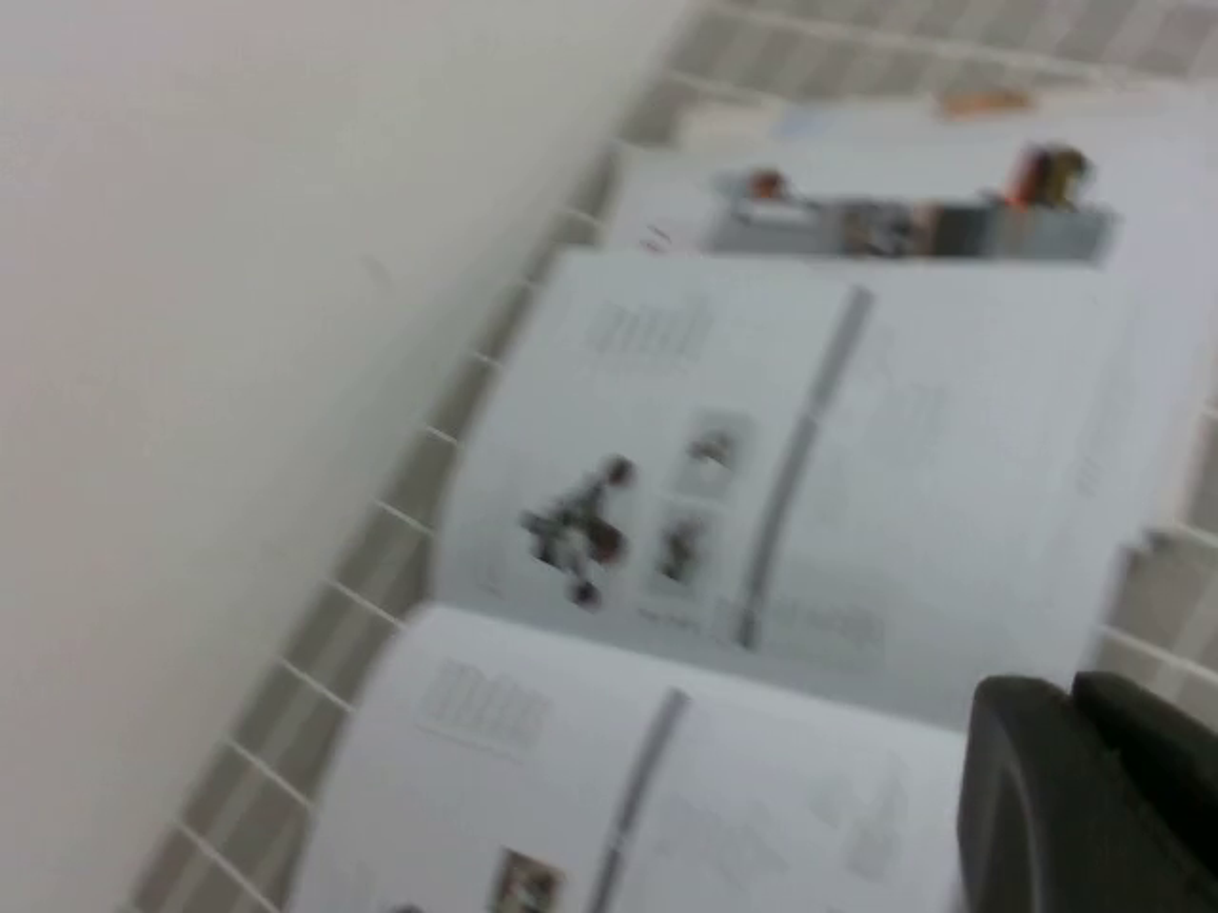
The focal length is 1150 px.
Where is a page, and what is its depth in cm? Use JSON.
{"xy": [611, 495], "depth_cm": 58.0}
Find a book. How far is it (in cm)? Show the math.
Position in the image: (758, 508)
Edges: (435, 581), (1104, 601)
Apparent size = √((1104 - 435)² + (601 - 581)²) = 669 px
True size ≈ 32.4 cm
Distance from the camera = focal length · true size / apparent size = 1150 · 32.4 / 669 = 55.7 cm
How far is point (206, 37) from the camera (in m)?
0.448
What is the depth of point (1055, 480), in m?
0.478
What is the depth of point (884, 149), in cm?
61.3
